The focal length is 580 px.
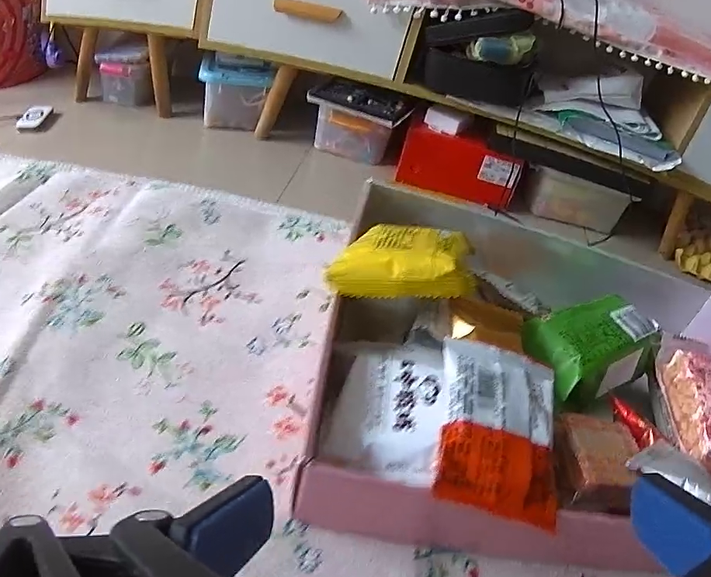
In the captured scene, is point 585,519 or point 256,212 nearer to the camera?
point 585,519

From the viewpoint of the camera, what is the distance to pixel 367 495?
0.622 ft

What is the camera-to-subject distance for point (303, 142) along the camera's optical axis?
113.1 cm

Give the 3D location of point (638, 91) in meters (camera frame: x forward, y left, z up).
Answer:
(0.926, -0.501, 0.377)

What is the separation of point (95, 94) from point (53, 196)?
0.951 metres

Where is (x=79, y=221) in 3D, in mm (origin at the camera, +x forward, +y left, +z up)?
(321, 168, 43)

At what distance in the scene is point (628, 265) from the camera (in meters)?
0.334

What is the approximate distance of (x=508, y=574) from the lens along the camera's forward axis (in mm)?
210

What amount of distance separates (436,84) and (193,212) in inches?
28.31

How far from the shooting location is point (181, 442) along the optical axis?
22.8 cm

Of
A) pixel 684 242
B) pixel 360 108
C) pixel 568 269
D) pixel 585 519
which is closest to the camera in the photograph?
pixel 585 519

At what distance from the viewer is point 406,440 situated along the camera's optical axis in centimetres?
20.6

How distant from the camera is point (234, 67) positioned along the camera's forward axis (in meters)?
1.045

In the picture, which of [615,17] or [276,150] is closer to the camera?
[615,17]

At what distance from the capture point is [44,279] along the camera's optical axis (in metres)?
0.280

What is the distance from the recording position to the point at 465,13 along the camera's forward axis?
2.848ft

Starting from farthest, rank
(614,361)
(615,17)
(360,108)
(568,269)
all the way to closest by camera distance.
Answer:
(360,108), (615,17), (568,269), (614,361)

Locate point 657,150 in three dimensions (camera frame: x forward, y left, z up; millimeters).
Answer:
(907, -523, 258)

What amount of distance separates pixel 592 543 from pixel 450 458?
7.7 centimetres

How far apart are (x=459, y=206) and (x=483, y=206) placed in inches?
30.37

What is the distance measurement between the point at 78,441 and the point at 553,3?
0.919m

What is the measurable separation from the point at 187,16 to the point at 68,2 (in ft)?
0.906
